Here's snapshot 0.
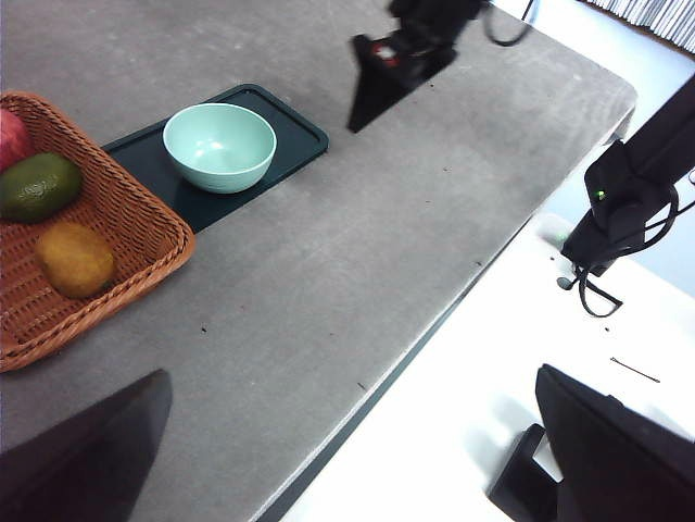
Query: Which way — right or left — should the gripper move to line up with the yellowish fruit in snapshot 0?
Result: left
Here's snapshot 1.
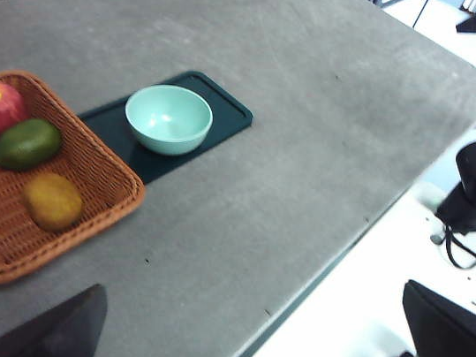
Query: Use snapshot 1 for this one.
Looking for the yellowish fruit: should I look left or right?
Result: left
